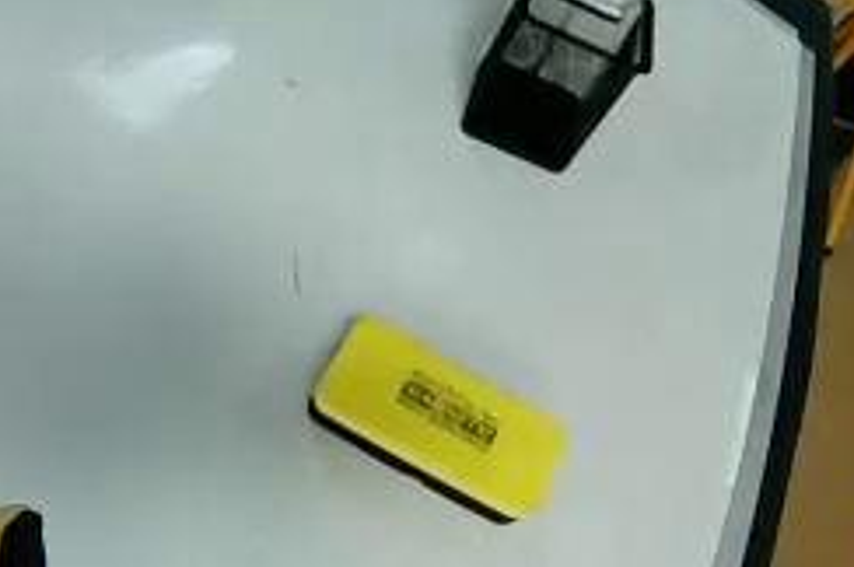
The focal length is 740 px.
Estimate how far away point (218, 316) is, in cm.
32.3
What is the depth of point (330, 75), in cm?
43.3
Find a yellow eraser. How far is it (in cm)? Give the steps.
Pixel: (414, 407)
Opposite edges: (334, 361), (549, 485)
Span in the image = √((549 − 334)² + (485 − 361)²) = 248 px
Real span ≈ 10.8 cm
Depth = focal length × real span ÷ span in the image = 740 × 10.8 ÷ 248 = 32.2 cm
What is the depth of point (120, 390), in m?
0.287
